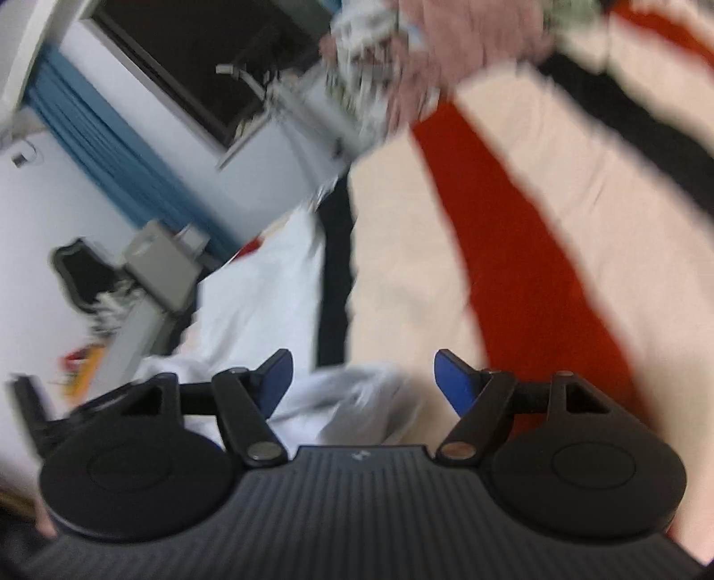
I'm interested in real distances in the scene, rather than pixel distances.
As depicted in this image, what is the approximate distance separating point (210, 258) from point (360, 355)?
1.812m

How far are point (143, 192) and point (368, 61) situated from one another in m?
1.543

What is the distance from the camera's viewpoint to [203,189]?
177.7 cm

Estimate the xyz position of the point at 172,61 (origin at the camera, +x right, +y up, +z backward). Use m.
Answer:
(-1.067, 1.196, -1.335)

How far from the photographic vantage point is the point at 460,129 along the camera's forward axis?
0.390 meters

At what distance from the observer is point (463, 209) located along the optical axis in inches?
11.94

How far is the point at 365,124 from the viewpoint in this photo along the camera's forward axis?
109.2cm

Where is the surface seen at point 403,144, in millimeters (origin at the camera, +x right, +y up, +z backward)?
(59, 186, -446)

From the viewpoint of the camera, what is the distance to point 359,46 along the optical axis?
34.13 inches

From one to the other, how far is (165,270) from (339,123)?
102.6 cm

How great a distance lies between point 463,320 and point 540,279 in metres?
0.061

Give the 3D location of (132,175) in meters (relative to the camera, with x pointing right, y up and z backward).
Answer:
(-1.364, 0.587, -1.550)

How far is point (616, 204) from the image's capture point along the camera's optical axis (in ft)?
0.659

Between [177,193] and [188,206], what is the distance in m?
0.110

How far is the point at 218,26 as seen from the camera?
1255 mm

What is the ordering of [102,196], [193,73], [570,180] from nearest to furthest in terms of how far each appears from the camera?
1. [570,180]
2. [193,73]
3. [102,196]

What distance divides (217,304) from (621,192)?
1.890 feet

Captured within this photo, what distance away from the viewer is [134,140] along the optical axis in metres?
1.483

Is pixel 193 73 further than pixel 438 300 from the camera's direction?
Yes

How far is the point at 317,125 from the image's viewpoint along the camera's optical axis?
128.0cm

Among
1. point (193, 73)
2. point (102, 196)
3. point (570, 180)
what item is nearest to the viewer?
point (570, 180)

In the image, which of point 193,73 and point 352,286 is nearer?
point 352,286

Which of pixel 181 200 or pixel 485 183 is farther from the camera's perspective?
pixel 181 200
